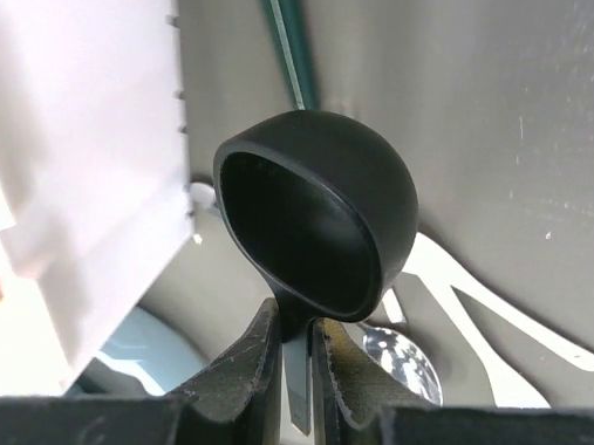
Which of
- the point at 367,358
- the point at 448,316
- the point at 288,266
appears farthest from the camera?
the point at 448,316

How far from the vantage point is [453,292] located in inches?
8.29

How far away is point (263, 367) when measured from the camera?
0.089 meters

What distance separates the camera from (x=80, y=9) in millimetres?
147

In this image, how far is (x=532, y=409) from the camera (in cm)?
3.3

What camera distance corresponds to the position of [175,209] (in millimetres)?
221

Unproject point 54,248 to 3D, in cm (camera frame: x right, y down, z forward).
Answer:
(-7.5, 0.8, 14.4)

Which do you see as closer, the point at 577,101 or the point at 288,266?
the point at 288,266

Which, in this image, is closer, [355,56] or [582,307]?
[355,56]

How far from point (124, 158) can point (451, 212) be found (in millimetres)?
132

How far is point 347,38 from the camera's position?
168 millimetres

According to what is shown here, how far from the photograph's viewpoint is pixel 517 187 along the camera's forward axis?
0.176 m

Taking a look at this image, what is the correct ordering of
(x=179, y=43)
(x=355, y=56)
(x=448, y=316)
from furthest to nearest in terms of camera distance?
(x=448, y=316), (x=179, y=43), (x=355, y=56)

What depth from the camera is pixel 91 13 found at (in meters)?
0.152

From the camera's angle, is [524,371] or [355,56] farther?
[524,371]

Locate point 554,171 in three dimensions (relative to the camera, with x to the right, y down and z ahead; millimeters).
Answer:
(96, -19, 168)

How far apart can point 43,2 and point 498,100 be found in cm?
14.7

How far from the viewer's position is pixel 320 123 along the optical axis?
104mm

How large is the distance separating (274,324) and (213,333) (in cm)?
18.4

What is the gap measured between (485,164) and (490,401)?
0.142 meters

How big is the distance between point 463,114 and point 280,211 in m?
0.088

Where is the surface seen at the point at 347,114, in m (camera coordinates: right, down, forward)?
(0.020, -0.043, 0.183)

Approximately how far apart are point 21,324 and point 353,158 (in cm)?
11.9
